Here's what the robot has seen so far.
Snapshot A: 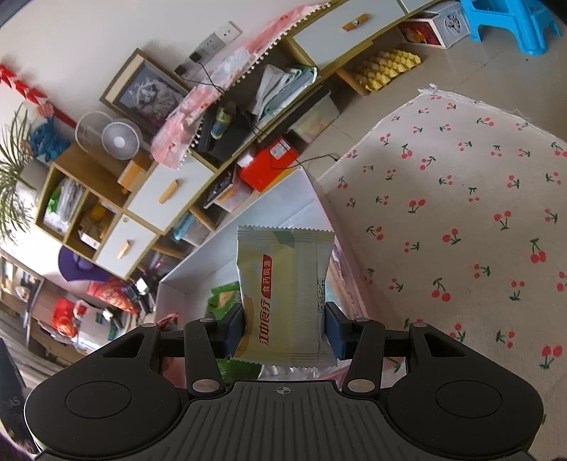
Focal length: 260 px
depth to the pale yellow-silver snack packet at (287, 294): 0.121 m.
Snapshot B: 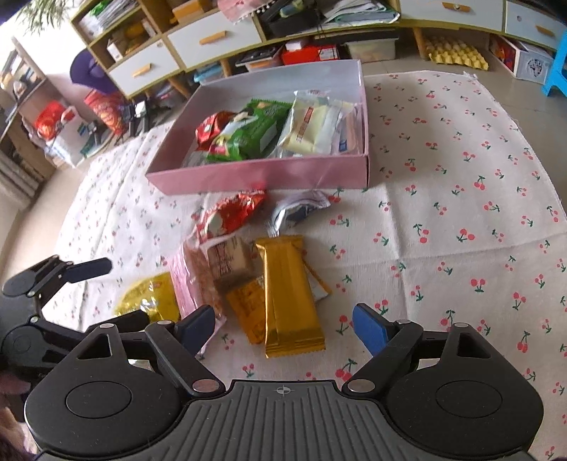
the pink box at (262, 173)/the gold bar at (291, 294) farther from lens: The pink box.
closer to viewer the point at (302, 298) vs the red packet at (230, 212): The point at (302, 298).
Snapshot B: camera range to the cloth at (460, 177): 0.214 m.
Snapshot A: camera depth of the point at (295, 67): 0.835 m.
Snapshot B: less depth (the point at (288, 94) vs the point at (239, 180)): The point at (239, 180).
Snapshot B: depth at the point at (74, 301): 0.296 m.
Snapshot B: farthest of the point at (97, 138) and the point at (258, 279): The point at (97, 138).
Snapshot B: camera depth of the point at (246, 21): 0.730 m.
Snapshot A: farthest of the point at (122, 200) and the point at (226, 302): The point at (122, 200).
